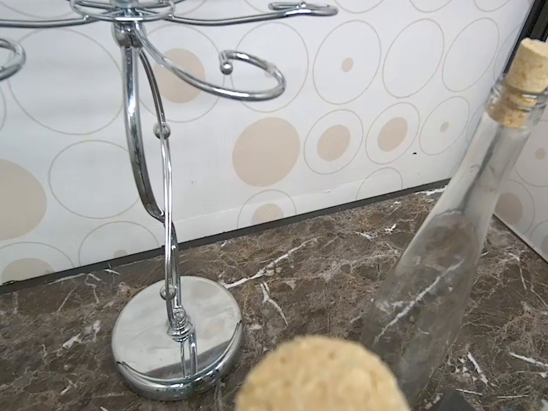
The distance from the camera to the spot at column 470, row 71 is 612 millimetres.
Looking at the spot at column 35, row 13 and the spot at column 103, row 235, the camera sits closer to the spot at column 35, row 13.
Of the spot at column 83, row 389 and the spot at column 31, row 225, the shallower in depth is the spot at column 83, row 389.
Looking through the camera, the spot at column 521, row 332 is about 456 millimetres away.
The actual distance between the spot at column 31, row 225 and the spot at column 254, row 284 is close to 281 millimetres.
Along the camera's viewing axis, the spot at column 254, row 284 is 501 millimetres out.
